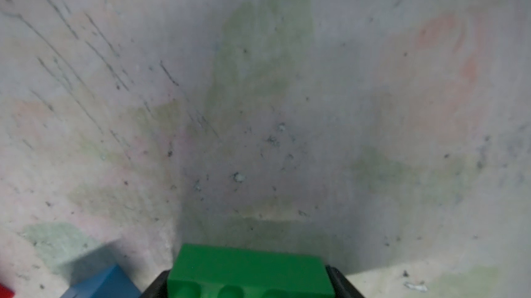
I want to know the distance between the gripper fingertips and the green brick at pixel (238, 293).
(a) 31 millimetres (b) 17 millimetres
(b)

